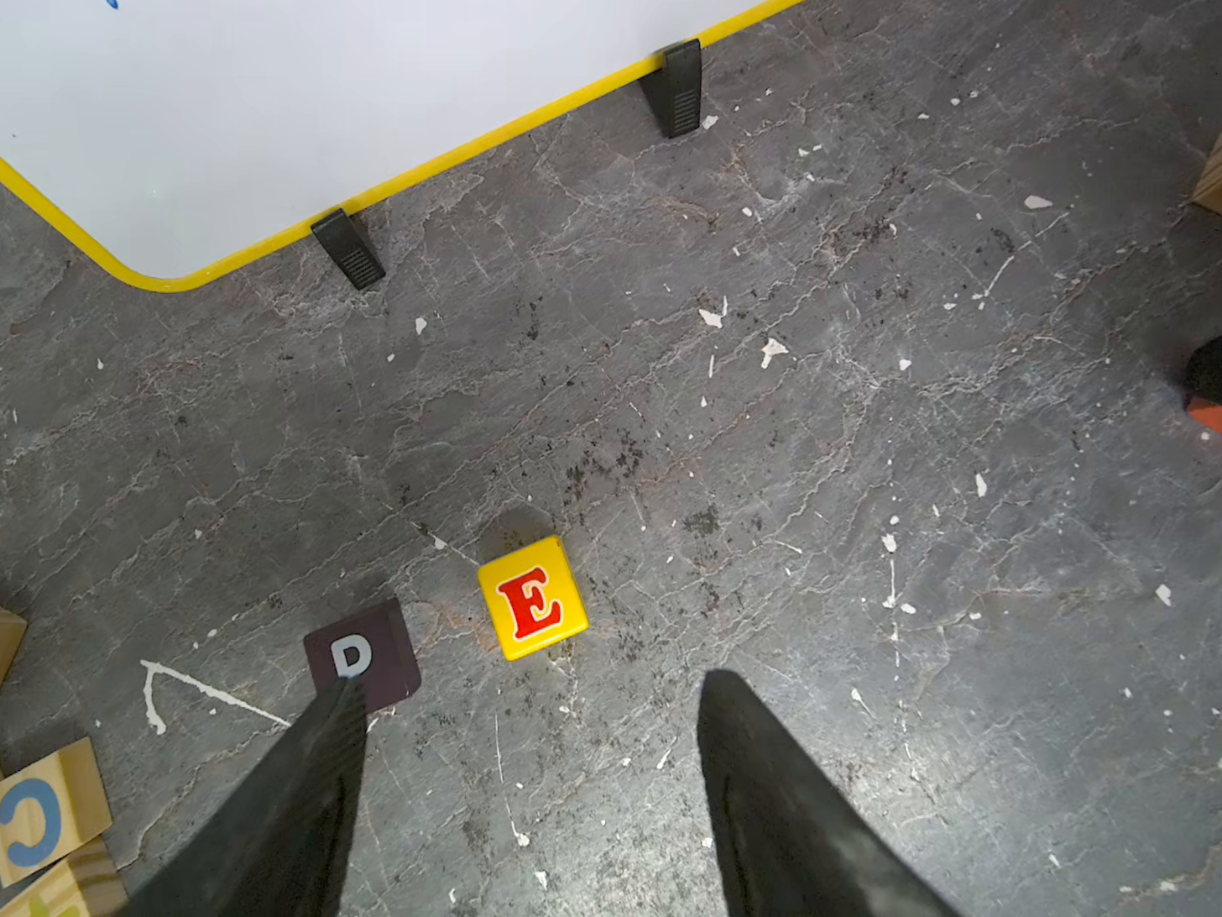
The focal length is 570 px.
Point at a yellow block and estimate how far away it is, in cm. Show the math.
Pixel: (49, 814)
Edge pixels: (24, 769), (68, 853)
Span in pixels = sqrt((68 - 24)^2 + (853 - 769)^2) = 95 px
Physical span ≈ 3.0 cm
Distance from the camera = focal length * physical span / span in pixels = 570 * 3.0 / 95 = 18.0 cm
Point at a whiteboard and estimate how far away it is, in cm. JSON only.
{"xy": [200, 76], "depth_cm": 16.5}
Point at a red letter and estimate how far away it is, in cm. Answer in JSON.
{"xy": [524, 598], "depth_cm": 18.2}
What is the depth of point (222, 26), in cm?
15.8
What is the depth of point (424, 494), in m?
0.210
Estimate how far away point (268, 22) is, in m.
0.160
